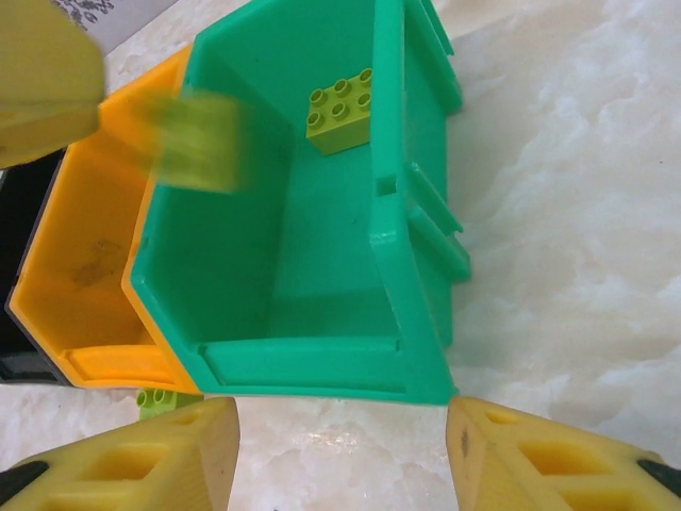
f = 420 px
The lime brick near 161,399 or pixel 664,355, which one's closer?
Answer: pixel 664,355
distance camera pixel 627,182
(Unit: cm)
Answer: ~15.7 centimeters
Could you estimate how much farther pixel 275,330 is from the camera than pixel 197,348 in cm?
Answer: ~4.1 centimeters
